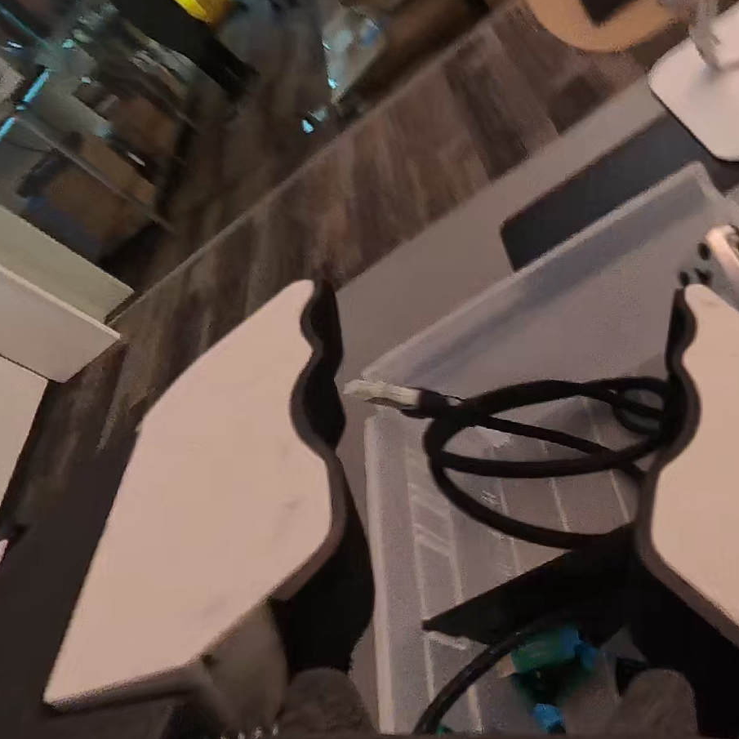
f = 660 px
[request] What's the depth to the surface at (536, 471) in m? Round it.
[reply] 0.3
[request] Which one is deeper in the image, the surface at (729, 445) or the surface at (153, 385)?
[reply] surface at (153, 385)
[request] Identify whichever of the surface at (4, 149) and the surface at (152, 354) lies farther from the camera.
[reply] surface at (4, 149)
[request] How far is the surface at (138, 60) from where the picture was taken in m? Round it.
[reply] 4.8
